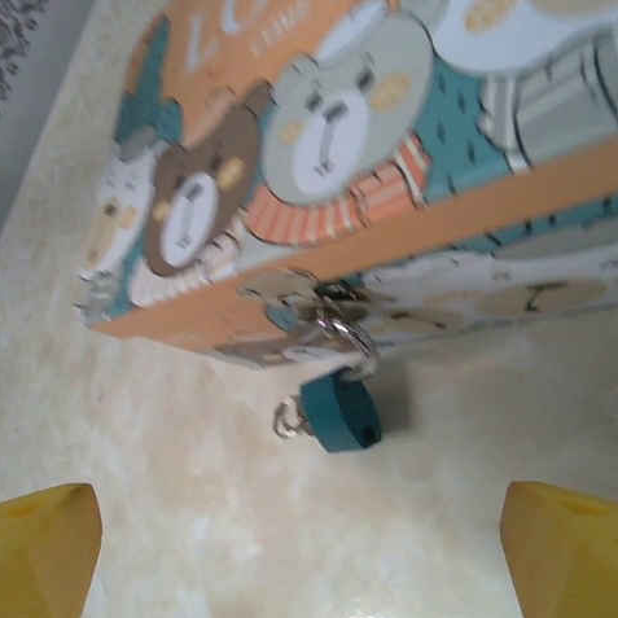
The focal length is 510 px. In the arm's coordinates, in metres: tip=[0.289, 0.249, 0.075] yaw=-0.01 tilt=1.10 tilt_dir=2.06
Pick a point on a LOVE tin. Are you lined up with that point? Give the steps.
LOVE tin: pixel (402, 156)
Spot straight below the gripper: (463, 523)
Error right in the image ~ 0.034 m (measured in the arm's xy plane; from this camera angle, the point appears left of the landing spot)
Error up in the image ~ 0.054 m
Image right, in the arm's axes = (cos(yaw), sin(yaw)) = (cos(-0.01), sin(-0.01)) = (1.000, -0.010)
Image up, in the arm's axes = (-sin(yaw), cos(yaw)) = (0.010, 1.000)
Move = error right * image right + error up * image up = 0.034 * (1.000, -0.010) + 0.054 * (0.010, 1.000) = (0.035, 0.054) m
New position = tip + move = (0.289, 0.249) + (0.035, 0.054) = (0.324, 0.303) m
Length of the move = sqrt(0.035**2 + 0.054**2) = 0.064 m
Lined up (within 0.02 m)? 0.064 >= 0.02, so no
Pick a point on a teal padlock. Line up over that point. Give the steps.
Teal padlock: pixel (343, 412)
Spot straight below the gripper: (463, 523)
Error right in the image ~ -0.020 m
Error up in the image ~ 0.030 m
Image right, in the arm's axes = (cos(yaw), sin(yaw)) = (cos(-0.01), sin(-0.01)) = (1.000, -0.010)
Image up, in the arm's axes = (-sin(yaw), cos(yaw)) = (0.010, 1.000)
Move = error right * image right + error up * image up = -0.020 * (1.000, -0.010) + 0.030 * (0.010, 1.000) = (-0.020, 0.030) m
New position = tip + move = (0.289, 0.249) + (-0.020, 0.030) = (0.269, 0.279) m
Length of the move = sqrt((-0.020)**2 + 0.030**2) = 0.036 m
Lined up already (within 0.02 m)? 0.036 >= 0.02, so no
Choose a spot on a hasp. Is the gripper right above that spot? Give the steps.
Hasp: pixel (294, 289)
Spot straight below the gripper: (463, 523)
Error right in the image ~ -0.003 m
Error up in the image ~ 0.048 m
Image right, in the arm's axes = (cos(yaw), sin(yaw)) = (cos(-0.01), sin(-0.01)) = (1.000, -0.010)
Image up, in the arm's axes = (-sin(yaw), cos(yaw)) = (0.010, 1.000)
Move = error right * image right + error up * image up = -0.003 * (1.000, -0.010) + 0.048 * (0.010, 1.000) = (-0.003, 0.048) m
New position = tip + move = (0.289, 0.249) + (-0.003, 0.048) = (0.286, 0.297) m
Length of the move = sqrt((-0.003)**2 + 0.048**2) = 0.048 m
Lined up (within 0.02 m)? 0.048 >= 0.02, so no
